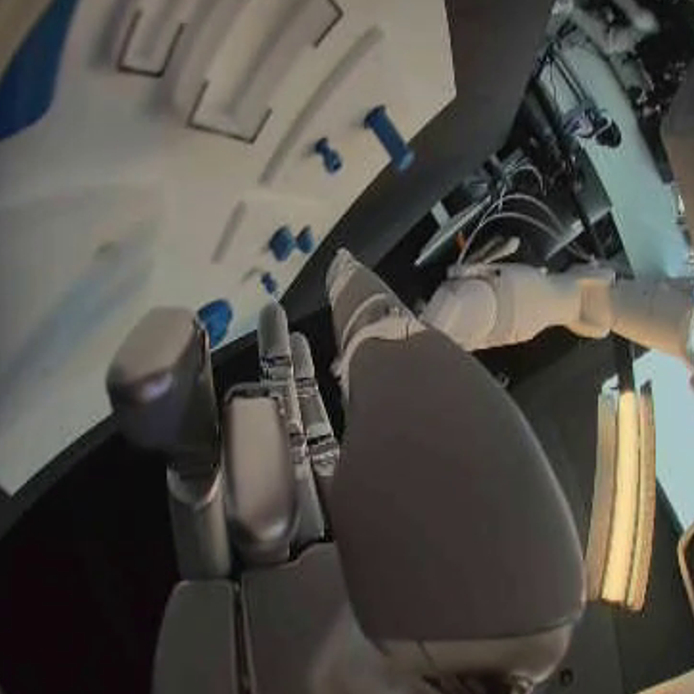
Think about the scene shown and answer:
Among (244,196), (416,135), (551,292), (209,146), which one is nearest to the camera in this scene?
(209,146)

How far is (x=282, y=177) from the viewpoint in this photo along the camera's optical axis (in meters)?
0.18

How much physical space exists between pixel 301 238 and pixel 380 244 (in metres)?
0.39

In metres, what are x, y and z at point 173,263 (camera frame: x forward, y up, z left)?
(0.162, 0.051, 0.126)

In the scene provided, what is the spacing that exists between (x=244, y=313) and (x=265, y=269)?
83mm

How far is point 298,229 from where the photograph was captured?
0.857ft

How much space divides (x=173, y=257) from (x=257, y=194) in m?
0.07

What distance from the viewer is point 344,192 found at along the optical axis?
0.894ft

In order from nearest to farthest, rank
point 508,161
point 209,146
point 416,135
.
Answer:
point 209,146, point 416,135, point 508,161

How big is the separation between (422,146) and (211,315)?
0.997ft

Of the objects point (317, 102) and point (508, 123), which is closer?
point (317, 102)

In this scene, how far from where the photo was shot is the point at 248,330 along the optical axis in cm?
40.8

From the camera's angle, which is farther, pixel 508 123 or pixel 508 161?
pixel 508 161

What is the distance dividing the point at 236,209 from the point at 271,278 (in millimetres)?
100

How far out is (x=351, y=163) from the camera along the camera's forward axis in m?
0.23

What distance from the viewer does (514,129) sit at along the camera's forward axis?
1.556 feet

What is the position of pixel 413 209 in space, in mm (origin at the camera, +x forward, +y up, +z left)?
(553, 255, -146)

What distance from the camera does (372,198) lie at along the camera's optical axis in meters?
0.35

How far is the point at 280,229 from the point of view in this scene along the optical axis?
0.23 metres

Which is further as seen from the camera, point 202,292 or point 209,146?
point 202,292

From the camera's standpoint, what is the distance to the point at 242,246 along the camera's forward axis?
0.21 m

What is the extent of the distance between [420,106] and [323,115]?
127 millimetres

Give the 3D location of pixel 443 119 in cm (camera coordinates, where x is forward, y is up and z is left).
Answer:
(26.4, 23.1, -11.2)
